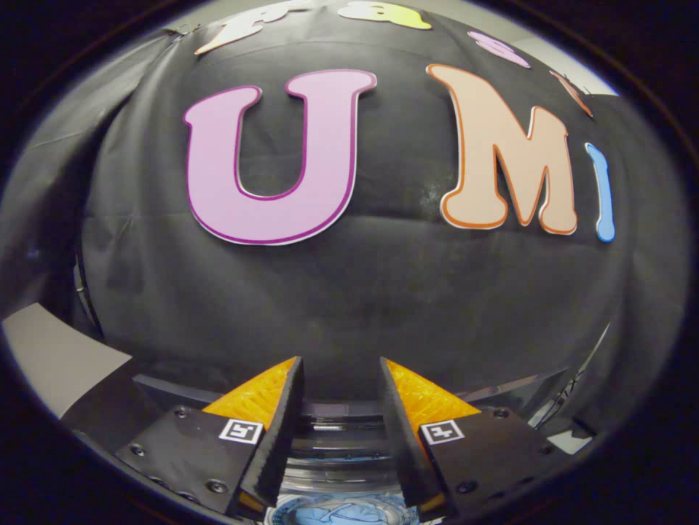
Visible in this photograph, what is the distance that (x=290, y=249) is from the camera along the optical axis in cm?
29.6

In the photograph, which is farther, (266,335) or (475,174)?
(266,335)

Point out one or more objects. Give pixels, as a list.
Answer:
- washing machine [342,466]

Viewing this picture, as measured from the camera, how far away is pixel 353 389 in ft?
1.10

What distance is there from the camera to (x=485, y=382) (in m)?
0.34

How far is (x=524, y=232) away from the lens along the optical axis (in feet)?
0.89

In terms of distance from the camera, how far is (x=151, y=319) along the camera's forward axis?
32.9cm

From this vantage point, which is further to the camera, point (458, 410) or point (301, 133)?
point (301, 133)

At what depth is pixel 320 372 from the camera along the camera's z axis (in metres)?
0.33

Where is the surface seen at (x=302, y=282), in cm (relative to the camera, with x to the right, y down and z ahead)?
(-6.1, 2.9, 30.4)

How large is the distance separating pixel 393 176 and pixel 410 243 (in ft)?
0.32

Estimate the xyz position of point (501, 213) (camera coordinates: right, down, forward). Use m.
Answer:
(0.201, -0.077, 0.266)

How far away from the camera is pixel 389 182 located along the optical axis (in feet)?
0.89

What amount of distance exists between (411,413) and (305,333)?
0.26 m

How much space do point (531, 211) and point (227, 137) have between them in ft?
1.45

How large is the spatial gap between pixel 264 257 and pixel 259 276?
32 mm

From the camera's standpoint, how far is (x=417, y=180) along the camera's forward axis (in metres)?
0.27
